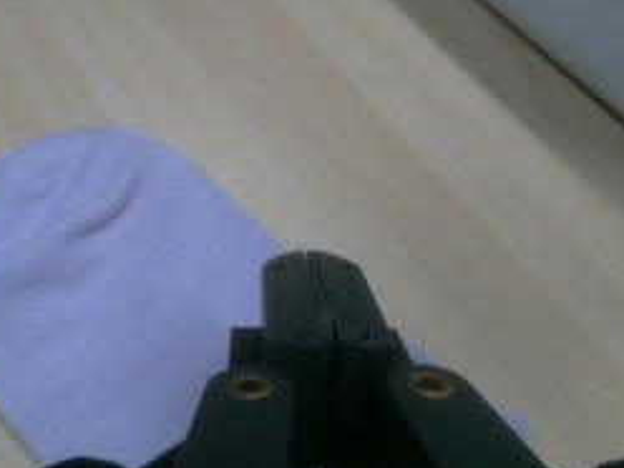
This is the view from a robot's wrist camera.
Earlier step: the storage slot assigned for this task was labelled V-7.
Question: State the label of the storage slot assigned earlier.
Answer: The assigned storage slot was labelled V-7.

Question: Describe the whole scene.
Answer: A dark gripper with its fingers together reaches in from the bottom over a light wood-grain surface. A soft lavender piece of fabric with a few wrinkles lies on the left and extends beneath the gripper. A pale grey area with a dark edge shows in the top right corner.

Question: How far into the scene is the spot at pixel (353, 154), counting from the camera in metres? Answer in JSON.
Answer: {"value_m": 0.185}

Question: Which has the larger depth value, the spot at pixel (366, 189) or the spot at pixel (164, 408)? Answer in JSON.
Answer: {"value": "spot at pixel (366, 189)"}

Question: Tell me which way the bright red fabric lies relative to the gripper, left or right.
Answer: The fabric is actually light purple, not red, and it lies mostly to the left of the gripper.

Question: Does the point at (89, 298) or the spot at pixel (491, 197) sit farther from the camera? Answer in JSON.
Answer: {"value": "spot at pixel (491, 197)"}

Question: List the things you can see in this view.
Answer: I can see a piece of fabric, a wood-grain surface, the gripper's two dark fingers, and a pale grey object or surface in the top right corner.

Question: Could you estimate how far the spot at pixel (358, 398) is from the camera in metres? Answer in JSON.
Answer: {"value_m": 0.071}

